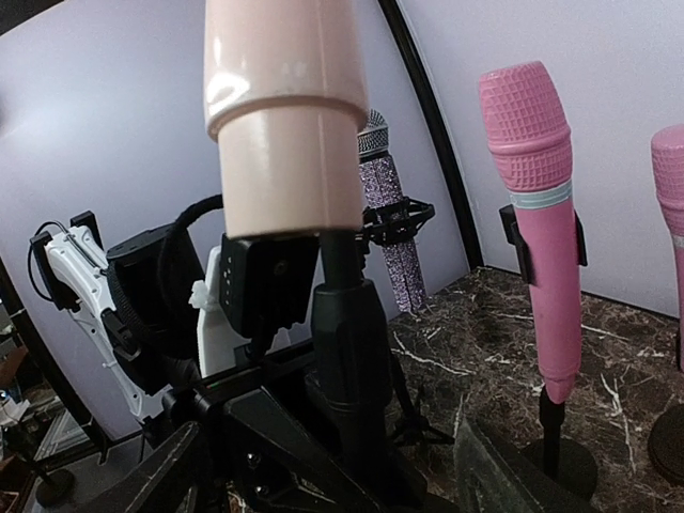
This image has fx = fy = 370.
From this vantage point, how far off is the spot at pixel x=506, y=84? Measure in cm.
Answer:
13.9 centimeters.
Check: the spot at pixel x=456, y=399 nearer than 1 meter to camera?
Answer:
Yep.
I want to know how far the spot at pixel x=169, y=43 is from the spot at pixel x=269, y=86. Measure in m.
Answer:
0.704 meters.
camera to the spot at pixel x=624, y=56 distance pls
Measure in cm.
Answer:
34.7 centimeters.
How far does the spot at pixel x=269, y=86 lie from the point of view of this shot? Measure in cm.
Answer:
8.5 centimeters.
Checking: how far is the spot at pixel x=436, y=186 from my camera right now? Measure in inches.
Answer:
33.6 inches.
